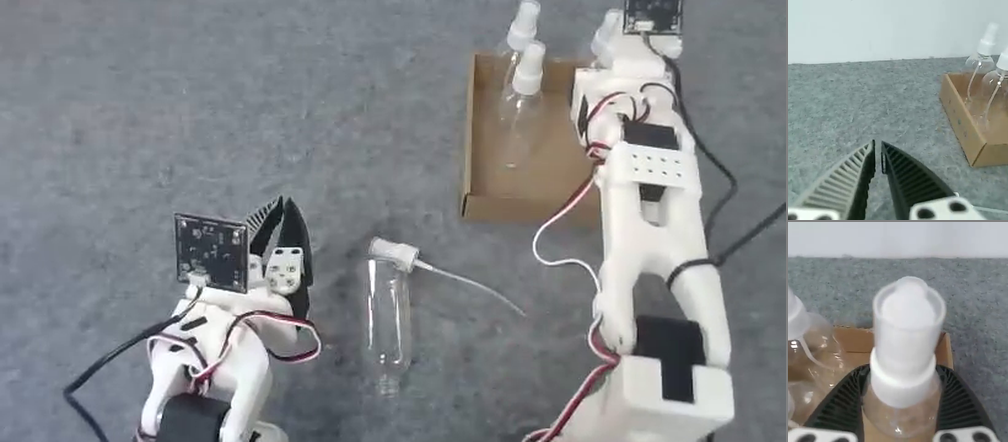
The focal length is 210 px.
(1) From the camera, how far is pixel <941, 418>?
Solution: 0.087 meters
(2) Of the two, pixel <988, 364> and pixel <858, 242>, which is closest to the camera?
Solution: pixel <988, 364>
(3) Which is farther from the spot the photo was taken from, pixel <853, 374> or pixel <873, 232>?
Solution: pixel <873, 232>
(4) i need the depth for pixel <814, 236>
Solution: 0.324 meters
